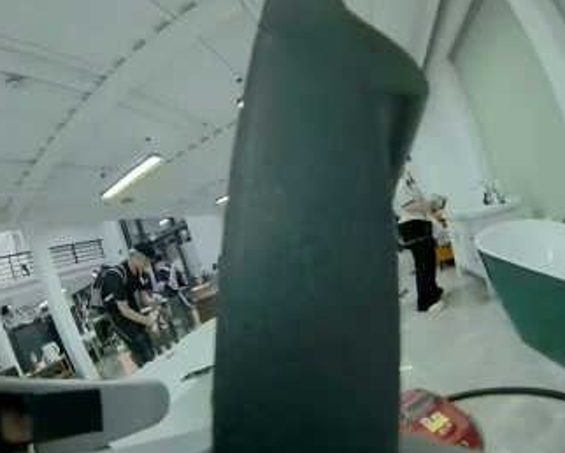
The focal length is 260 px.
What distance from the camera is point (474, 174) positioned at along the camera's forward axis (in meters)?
2.705

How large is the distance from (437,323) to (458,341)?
0.371 m

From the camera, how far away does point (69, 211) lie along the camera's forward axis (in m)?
3.888

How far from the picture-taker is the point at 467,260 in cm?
241.1

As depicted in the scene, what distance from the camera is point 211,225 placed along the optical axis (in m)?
5.411

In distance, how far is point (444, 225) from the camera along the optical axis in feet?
11.648

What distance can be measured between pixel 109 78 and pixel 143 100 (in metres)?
0.549

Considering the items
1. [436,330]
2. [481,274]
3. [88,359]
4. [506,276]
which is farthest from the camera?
[88,359]

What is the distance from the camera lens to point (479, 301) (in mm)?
1930

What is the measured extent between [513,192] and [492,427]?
7.709 feet

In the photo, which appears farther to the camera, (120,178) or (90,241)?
(90,241)

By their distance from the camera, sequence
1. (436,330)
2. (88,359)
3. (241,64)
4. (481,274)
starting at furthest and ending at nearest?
(88,359) → (241,64) → (481,274) → (436,330)

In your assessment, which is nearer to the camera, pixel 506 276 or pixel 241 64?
pixel 506 276

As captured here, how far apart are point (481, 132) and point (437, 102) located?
35.62 inches

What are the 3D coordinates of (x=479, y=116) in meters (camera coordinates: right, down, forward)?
(2.106, -1.298, 2.455)

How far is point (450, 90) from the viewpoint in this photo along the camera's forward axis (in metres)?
2.709

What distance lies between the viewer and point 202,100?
298.3 centimetres

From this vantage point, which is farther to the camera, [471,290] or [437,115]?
[437,115]

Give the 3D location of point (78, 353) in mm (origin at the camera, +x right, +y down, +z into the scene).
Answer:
(-3039, 1697, 3068)

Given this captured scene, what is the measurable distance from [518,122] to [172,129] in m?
3.706

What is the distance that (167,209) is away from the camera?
202.47 inches

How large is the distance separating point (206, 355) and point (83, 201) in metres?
3.999

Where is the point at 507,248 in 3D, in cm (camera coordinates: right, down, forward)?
(155.6, 8.6, 148.2)
